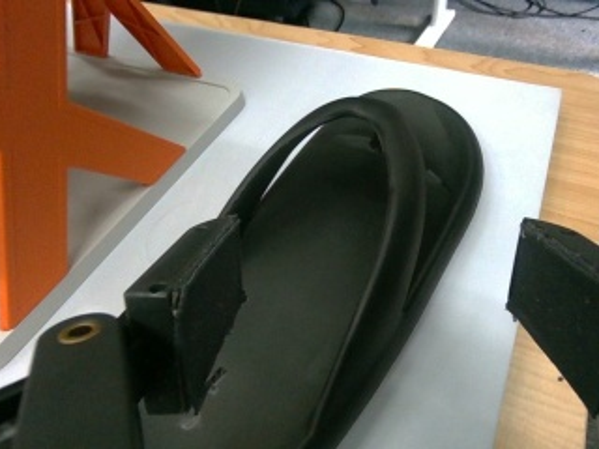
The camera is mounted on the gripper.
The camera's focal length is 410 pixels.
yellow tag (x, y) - no yellow tag visible
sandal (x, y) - x=343, y=281
